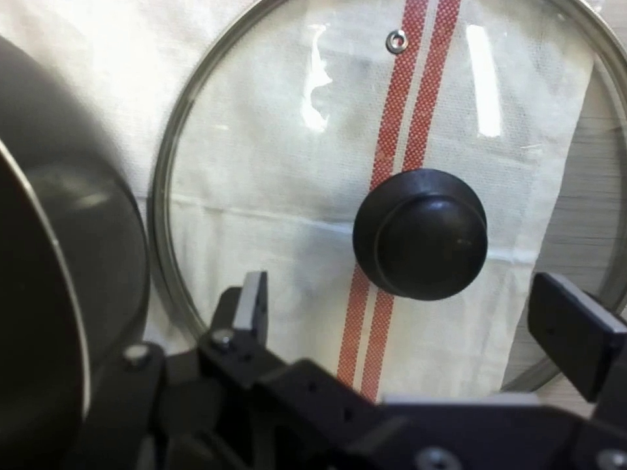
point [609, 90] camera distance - 232 mm
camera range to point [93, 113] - 226 mm
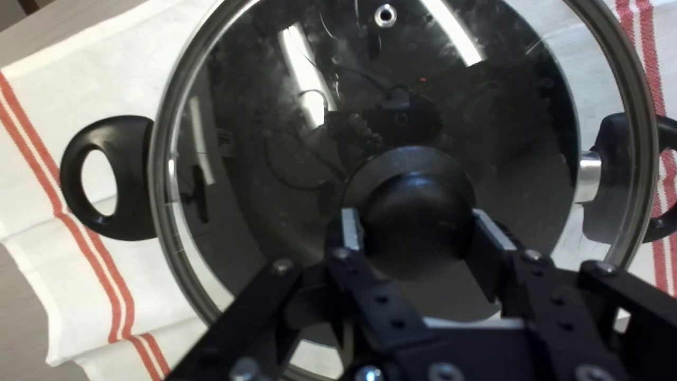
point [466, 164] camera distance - 200 mm
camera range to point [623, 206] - 203 mm
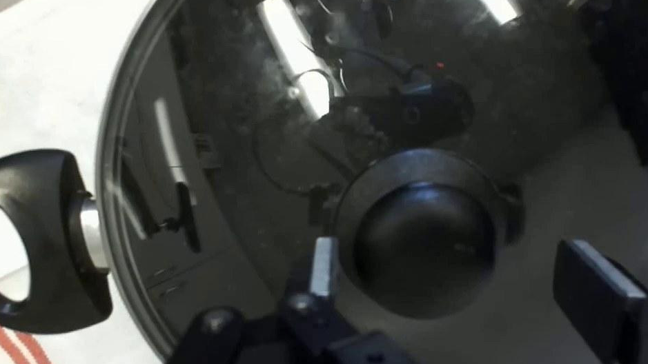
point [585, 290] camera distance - 139 mm
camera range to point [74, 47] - 303 mm
